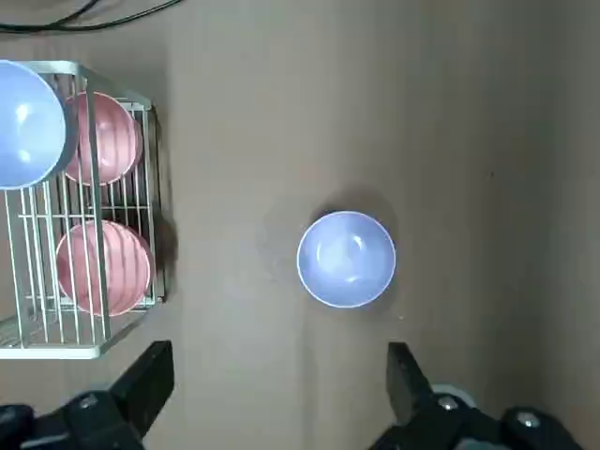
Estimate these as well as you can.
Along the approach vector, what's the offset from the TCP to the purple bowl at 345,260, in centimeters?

38.2 cm.

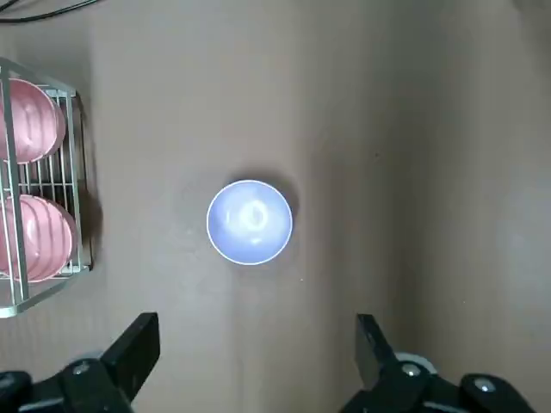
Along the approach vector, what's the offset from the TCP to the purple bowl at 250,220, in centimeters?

41.1 cm.

